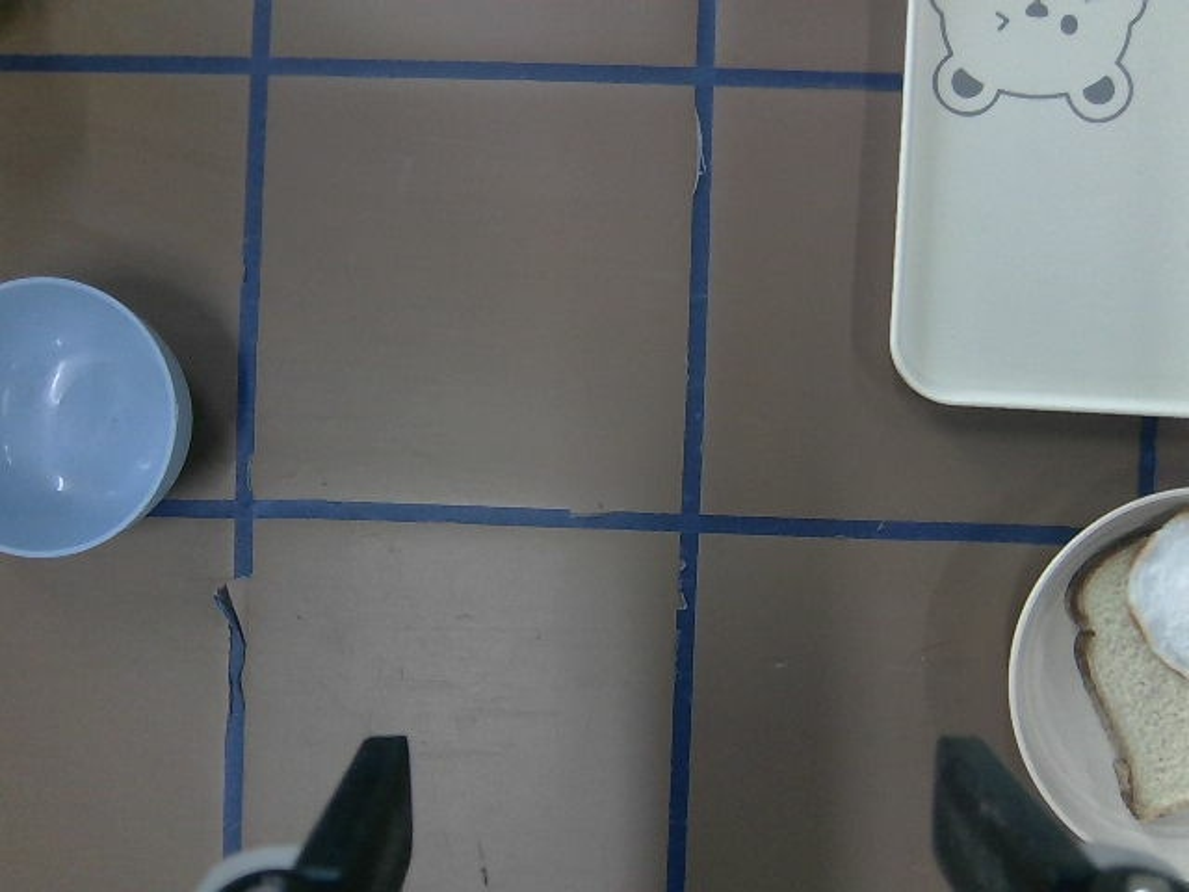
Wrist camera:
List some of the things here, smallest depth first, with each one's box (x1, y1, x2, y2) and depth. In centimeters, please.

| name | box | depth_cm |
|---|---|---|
| bread slice | [1068, 537, 1189, 821] | 44.0 |
| white plate | [1009, 489, 1189, 875] | 45.0 |
| white plastic tray | [890, 0, 1189, 416] | 45.6 |
| light blue bowl | [0, 277, 191, 558] | 46.1 |

